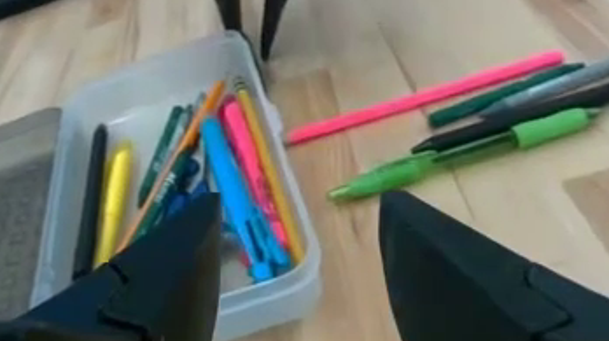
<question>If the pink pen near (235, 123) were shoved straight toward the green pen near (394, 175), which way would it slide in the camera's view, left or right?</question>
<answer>right</answer>
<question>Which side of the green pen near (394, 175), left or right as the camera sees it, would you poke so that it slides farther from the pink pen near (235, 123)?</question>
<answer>left</answer>
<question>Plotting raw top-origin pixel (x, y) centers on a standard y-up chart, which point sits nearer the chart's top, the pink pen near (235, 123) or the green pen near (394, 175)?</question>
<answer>the green pen</answer>
